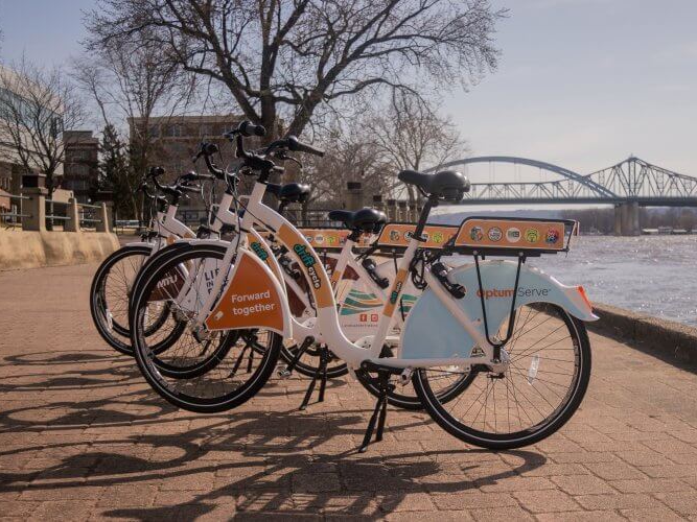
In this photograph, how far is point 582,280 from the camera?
23.2 m

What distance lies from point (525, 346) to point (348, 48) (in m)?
17.0

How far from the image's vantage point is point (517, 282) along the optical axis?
3782 mm

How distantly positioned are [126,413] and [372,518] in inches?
79.3

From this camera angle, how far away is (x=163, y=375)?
4.49 m

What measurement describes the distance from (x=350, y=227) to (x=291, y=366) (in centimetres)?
85

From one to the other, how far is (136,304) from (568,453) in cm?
225

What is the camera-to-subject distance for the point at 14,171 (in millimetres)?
48292

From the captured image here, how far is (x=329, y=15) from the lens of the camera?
1908cm

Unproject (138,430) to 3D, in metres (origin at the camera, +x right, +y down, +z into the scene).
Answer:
(-1.05, 0.85, 4.14)

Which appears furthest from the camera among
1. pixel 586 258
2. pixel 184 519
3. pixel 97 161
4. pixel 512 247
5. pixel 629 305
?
pixel 97 161

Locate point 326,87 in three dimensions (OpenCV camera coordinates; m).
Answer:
(-0.53, -4.23, 20.16)

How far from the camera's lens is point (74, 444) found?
3.86 metres

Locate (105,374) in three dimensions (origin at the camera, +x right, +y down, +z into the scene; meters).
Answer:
(-1.67, 0.78, 5.69)

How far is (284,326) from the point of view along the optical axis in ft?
13.0

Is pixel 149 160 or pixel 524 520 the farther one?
pixel 149 160

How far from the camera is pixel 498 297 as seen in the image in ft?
12.5

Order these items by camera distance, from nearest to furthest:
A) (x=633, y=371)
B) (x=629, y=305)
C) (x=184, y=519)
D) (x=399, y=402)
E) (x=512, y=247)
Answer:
(x=184, y=519), (x=512, y=247), (x=399, y=402), (x=633, y=371), (x=629, y=305)

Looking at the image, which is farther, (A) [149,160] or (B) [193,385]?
(A) [149,160]

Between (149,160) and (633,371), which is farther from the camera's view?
(149,160)

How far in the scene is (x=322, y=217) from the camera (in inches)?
1104

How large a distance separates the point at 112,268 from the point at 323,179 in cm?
3919

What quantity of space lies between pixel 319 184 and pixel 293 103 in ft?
108
